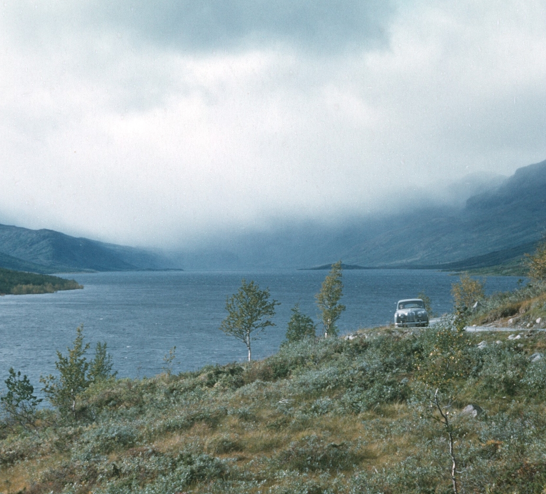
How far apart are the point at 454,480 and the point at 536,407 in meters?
6.61

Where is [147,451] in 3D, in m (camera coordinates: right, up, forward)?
(-4.45, -7.22, 15.01)

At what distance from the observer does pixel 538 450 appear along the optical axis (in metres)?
10.2

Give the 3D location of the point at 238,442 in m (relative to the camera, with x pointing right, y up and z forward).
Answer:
(-1.30, -7.29, 15.89)

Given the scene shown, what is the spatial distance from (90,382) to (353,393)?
31.9m

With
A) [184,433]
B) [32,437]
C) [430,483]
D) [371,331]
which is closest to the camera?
[430,483]

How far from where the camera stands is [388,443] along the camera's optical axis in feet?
46.7

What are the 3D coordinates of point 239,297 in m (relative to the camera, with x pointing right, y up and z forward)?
(-4.42, -6.64, 55.27)

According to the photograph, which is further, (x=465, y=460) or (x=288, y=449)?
(x=288, y=449)

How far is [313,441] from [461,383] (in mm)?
8180

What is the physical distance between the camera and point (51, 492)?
39.0 ft

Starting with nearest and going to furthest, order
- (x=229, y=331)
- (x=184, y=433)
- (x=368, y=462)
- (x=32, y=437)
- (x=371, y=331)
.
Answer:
(x=368, y=462), (x=184, y=433), (x=32, y=437), (x=371, y=331), (x=229, y=331)

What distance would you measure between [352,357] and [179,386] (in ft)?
39.2

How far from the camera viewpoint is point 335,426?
16758 mm

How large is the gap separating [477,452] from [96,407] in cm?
2530

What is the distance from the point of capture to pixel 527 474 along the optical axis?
9.80 m

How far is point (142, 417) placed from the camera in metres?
22.3

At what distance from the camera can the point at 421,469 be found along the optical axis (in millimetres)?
11399

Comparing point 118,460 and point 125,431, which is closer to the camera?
point 118,460

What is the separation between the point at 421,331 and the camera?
2700 centimetres

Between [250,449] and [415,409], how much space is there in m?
6.61

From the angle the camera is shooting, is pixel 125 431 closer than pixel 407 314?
Yes

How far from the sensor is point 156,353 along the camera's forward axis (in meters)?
79.0
